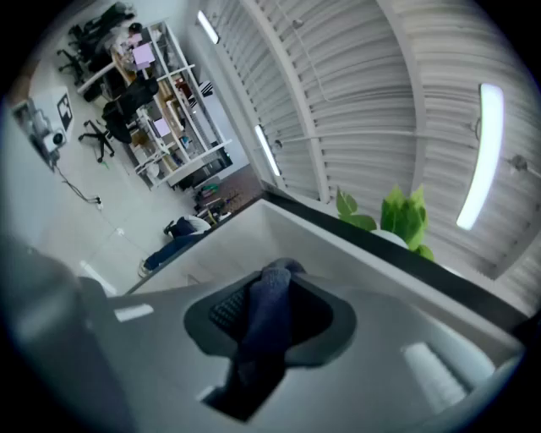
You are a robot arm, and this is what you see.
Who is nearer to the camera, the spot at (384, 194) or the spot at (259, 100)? the spot at (384, 194)
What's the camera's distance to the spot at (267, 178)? 3.9 m
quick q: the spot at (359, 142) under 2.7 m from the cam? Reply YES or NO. YES
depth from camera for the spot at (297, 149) 2.5 m
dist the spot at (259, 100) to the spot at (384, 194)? 3.1 m
